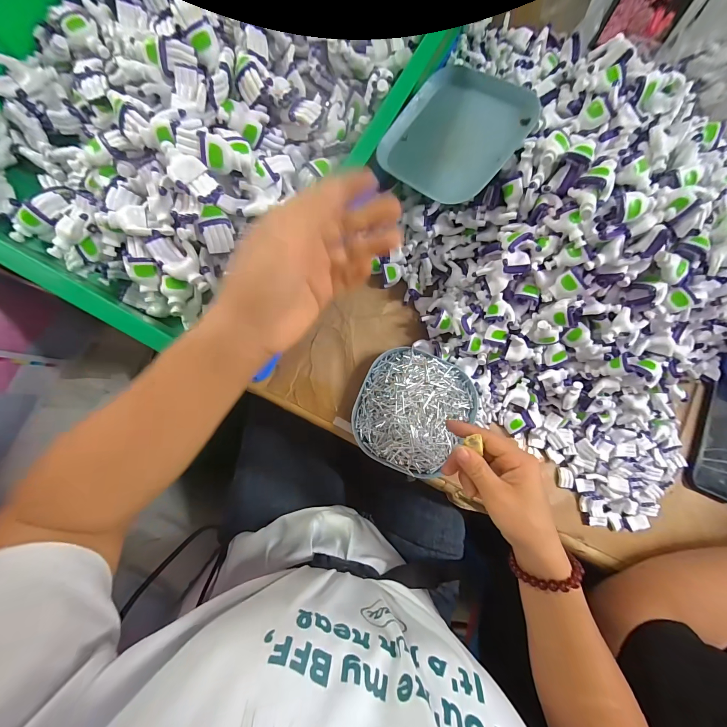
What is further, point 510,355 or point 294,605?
point 510,355

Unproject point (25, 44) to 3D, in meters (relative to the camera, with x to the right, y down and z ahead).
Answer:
(-0.350, -0.330, 0.321)

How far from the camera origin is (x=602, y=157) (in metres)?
0.299

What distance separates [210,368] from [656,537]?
1.927 feet

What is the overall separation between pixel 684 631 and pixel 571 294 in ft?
1.202

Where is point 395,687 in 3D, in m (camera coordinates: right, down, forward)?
(0.019, 0.198, 0.189)

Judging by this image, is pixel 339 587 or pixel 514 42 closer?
pixel 339 587

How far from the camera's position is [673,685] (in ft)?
0.983

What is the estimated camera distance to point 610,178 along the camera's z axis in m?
0.286

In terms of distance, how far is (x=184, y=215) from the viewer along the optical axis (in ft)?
0.841

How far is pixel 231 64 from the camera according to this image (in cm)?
28.4

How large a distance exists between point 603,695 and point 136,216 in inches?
21.90

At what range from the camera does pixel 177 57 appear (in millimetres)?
272

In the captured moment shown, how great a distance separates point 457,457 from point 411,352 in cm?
14.4

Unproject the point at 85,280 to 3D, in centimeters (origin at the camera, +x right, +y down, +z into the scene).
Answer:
(-26.9, -8.1, 29.9)

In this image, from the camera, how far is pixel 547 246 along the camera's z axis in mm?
325

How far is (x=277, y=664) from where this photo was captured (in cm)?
17.0

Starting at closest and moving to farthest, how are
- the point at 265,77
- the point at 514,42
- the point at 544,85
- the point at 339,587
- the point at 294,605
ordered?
the point at 294,605 → the point at 339,587 → the point at 265,77 → the point at 544,85 → the point at 514,42

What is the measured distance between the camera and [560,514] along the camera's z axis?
0.414m

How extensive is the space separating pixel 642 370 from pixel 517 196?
0.814ft

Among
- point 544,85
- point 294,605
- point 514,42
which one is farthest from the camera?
point 514,42

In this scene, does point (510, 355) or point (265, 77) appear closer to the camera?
point (265, 77)

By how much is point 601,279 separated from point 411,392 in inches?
9.09
